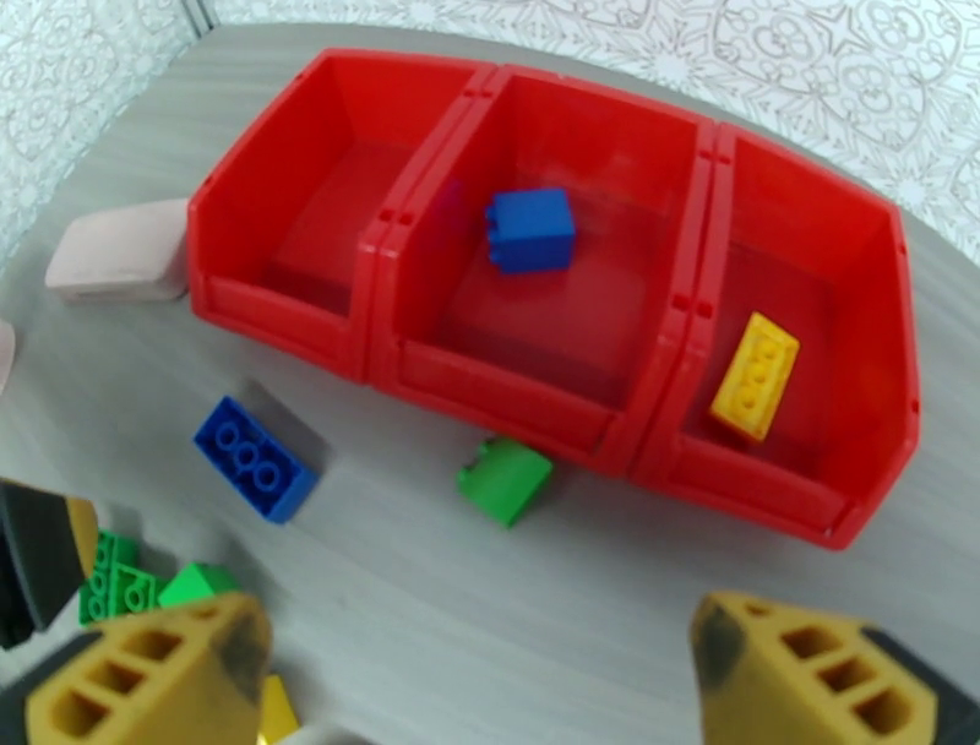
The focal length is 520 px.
Reading the image from its left edge, does the sorted blue brick at <531, 229> come later than the yellow brick at <757, 375>? -> No.
Hauling the yellow brick at <757, 375> over to the sorted blue brick at <531, 229>, which side of the yellow brick at <757, 375> is the leading side, right or left? -> Left.
